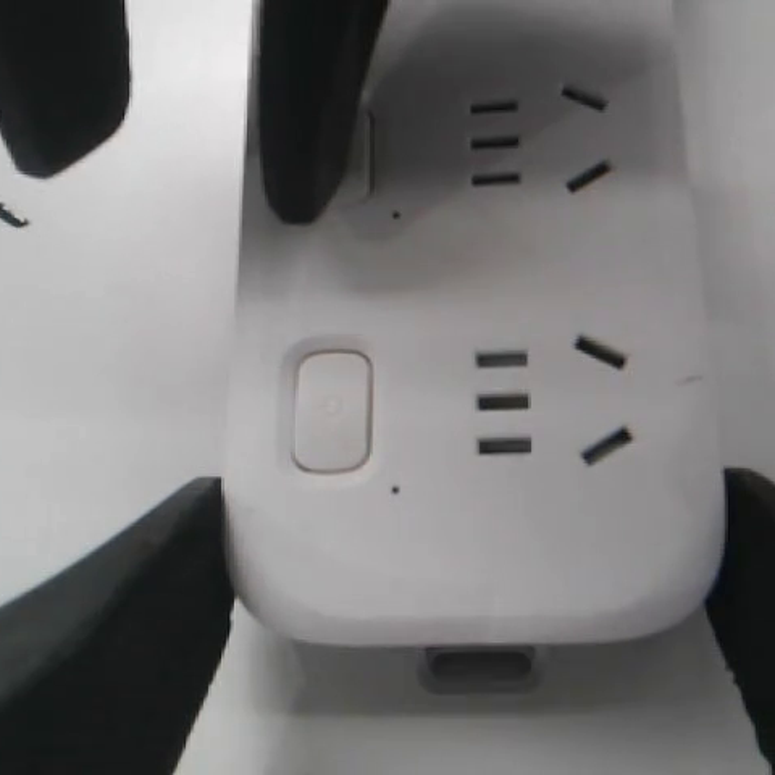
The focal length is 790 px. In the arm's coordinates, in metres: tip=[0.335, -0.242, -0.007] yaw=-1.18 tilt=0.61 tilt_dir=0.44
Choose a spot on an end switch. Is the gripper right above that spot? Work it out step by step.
End switch: at (331, 412)
Where the gripper would land: (474, 563)
Error right in the image ≈ -0.020 m
Error up in the image ≈ 0.020 m
Image right, in the arm's axes = (cos(yaw), sin(yaw)) = (cos(-1.18), sin(-1.18)) = (0.381, -0.925)
Image up, in the arm's axes = (-sin(yaw), cos(yaw)) = (0.925, 0.381)
Move = error right × image right + error up × image up = -0.020 × (0.381, -0.925) + 0.020 × (0.925, 0.381) = (0.011, 0.026) m
Goal = tip + move = (0.335, -0.242) + (0.011, 0.026) = (0.346, -0.216) m
Length of the move = √(0.011² + 0.026²) = 0.028 m
Lined up (within 0.02 m)? 0.028 ≥ 0.02, so no
